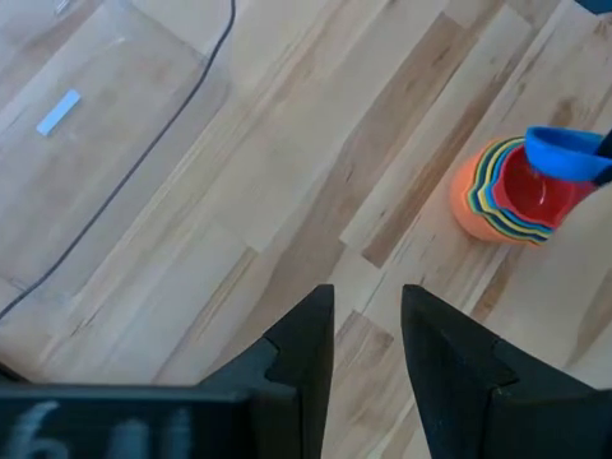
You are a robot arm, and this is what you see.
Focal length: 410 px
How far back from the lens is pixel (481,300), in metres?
Roughly 0.353 metres from the viewpoint.

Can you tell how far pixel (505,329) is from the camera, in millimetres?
About 353 millimetres from the camera.

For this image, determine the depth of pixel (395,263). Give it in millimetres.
Pixel (395,263) sits about 349 millimetres away.

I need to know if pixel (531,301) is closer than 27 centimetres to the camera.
no

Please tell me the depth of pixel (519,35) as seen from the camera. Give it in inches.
Looks like 15.0 inches.

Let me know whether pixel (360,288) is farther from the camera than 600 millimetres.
no

